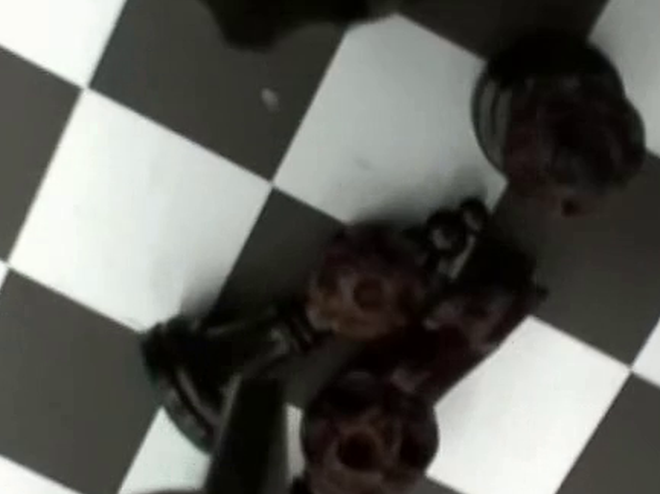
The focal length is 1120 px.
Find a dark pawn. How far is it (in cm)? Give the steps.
Pixel: (555, 119)
Opposite edges: (493, 163), (619, 81)
Apparent size = sqrt((619 - 493)^2 + (163 - 81)^2) = 150 px
True size: about 2.2 cm
Depth = focal length * true size / apparent size = 1120 * 2.2 / 150 = 16.4 cm
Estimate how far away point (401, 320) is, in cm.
20.4
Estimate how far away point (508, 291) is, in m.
0.206
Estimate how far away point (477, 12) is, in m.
0.205
